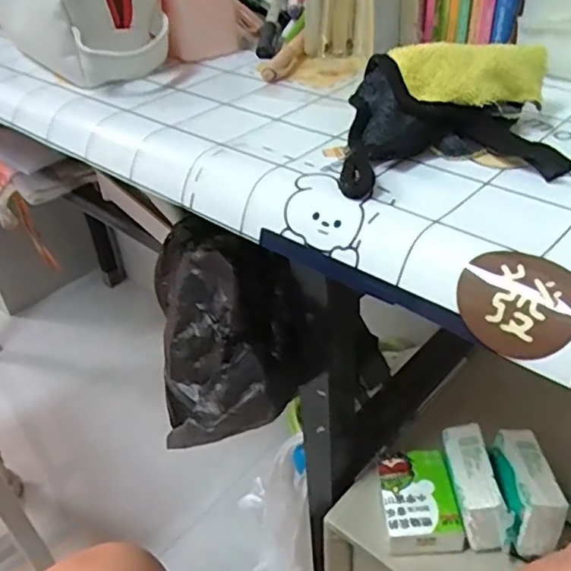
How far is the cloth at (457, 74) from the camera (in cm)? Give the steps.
Edges: (387, 55), (547, 58)
Actual size ≈ 9.0 cm
Size in pixels = √((547 − 387)² + (58 − 55)²) = 160 px
Focal length ≈ 600 px
Depth = focal length × actual size / size in pixels = 600 × 9.0 / 160 = 33.8 cm
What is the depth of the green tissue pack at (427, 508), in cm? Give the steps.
Edges: (410, 451), (429, 554)
Actual size ≈ 7.9 cm
Size in pixels = √((429 − 410)² + (554 − 451)²) = 105 px
Depth = focal length × actual size / size in pixels = 600 × 7.9 / 105 = 45.1 cm
